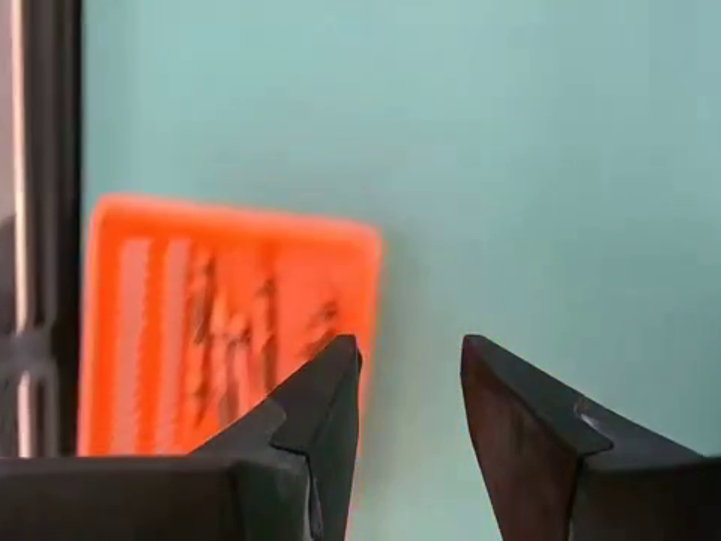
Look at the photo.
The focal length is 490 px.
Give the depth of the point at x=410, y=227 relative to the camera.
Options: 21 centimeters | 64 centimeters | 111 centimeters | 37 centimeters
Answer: 21 centimeters
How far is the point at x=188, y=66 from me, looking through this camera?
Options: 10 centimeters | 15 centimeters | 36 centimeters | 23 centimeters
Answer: 23 centimeters
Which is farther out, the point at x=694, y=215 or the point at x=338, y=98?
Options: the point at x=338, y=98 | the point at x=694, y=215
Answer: the point at x=338, y=98
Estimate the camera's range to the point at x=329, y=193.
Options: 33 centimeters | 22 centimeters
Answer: 22 centimeters
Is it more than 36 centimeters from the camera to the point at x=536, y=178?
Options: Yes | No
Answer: No
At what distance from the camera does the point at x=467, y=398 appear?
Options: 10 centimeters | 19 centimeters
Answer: 10 centimeters
